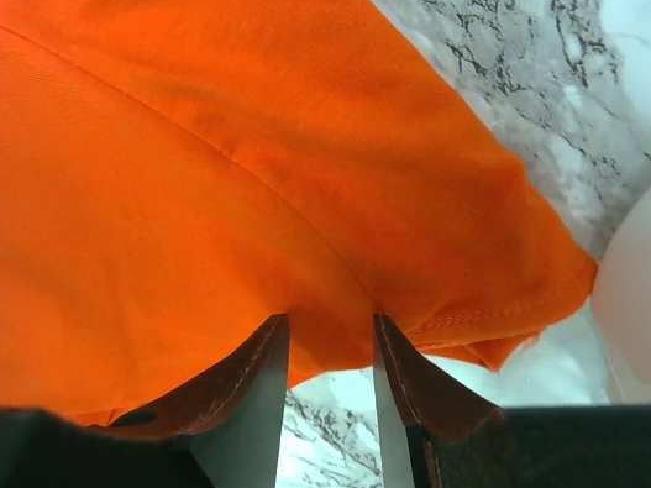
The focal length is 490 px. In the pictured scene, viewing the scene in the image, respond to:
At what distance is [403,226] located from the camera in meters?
0.147

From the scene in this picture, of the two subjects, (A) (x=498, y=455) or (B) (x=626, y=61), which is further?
(B) (x=626, y=61)

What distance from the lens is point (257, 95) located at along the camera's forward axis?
0.134 metres

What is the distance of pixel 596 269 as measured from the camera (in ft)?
0.474

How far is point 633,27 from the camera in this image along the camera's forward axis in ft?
0.405

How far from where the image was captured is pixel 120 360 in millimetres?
183

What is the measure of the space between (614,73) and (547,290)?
63mm

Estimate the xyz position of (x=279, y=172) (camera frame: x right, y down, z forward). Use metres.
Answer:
(-0.013, -0.021, 0.144)

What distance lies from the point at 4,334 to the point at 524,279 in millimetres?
187

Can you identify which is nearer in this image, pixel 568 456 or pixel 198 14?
pixel 568 456

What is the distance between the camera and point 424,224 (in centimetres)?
14.5

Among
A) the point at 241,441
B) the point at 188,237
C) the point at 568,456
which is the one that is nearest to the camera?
the point at 568,456

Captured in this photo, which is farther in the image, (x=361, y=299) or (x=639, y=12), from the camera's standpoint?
(x=361, y=299)

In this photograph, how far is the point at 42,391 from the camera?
195mm

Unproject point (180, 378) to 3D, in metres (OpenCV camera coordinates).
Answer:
(-0.054, 0.051, 0.182)

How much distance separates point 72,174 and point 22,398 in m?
0.103

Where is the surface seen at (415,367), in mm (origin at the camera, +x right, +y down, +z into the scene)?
(19, 25, 98)

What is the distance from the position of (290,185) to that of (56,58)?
7.1cm

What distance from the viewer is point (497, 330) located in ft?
0.498

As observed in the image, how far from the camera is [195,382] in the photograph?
0.094 metres

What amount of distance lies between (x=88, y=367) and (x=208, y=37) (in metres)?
0.131

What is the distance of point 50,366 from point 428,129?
166mm

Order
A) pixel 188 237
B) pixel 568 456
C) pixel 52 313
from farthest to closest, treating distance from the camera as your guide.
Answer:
pixel 52 313 → pixel 188 237 → pixel 568 456
